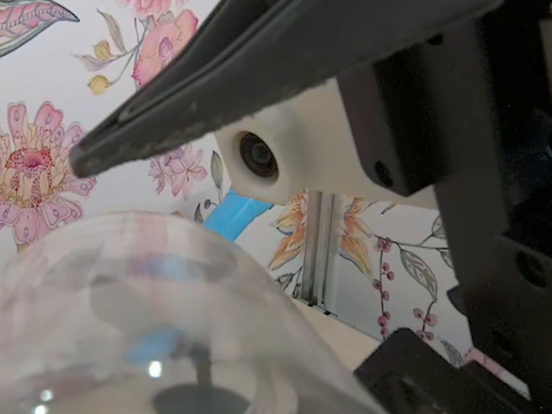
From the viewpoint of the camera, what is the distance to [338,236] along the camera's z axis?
93.8cm

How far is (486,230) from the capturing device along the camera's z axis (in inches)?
5.27

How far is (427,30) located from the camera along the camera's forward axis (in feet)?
0.287

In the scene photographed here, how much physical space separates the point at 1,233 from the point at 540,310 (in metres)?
0.485

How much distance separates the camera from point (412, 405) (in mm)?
170

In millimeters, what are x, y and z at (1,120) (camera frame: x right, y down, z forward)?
(-249, -74, 471)

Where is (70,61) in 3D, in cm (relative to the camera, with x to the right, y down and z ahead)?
(-20.0, -13.2, 51.5)

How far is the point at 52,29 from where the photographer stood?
1.609ft

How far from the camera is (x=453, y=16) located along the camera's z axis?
87 mm

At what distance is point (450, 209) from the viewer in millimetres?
142

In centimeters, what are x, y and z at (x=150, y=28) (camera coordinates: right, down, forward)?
(-13.6, -17.9, 58.4)

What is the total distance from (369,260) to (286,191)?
2.373 feet

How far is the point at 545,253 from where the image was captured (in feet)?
0.388

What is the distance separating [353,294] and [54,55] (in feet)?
1.988

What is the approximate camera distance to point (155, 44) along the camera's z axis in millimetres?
595
